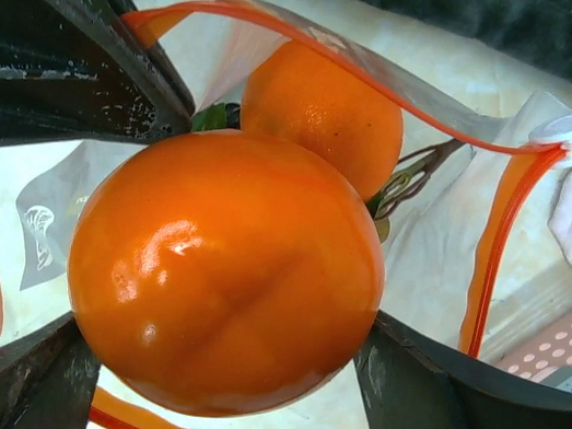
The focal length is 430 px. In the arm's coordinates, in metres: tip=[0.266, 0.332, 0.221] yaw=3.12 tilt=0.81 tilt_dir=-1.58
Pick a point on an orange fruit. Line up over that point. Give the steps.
Orange fruit: pixel (226, 265)
Spot straight below the gripper: (231, 300)
Gap right in the image ≈ 0.001 m
Gap up in the image ≈ 0.019 m
Image right, in the arm's axes = (cos(yaw), sin(yaw)) = (cos(3.12), sin(3.12)) = (-1.000, 0.022)
Image up, in the arm's axes = (-sin(yaw), cos(yaw)) = (-0.022, -1.000)
Move = gap right · image right + gap up · image up = 0.001 · (-1.000, 0.022) + 0.019 · (-0.022, -1.000) = (-0.001, -0.019) m
New position = tip + move = (0.266, 0.332) + (-0.001, -0.019) = (0.265, 0.313) m
Length of the move = √((-0.001)² + (-0.019)²) = 0.019 m
Lined up before the move (within 0.02 m)? 0.019 < 0.02, so yes
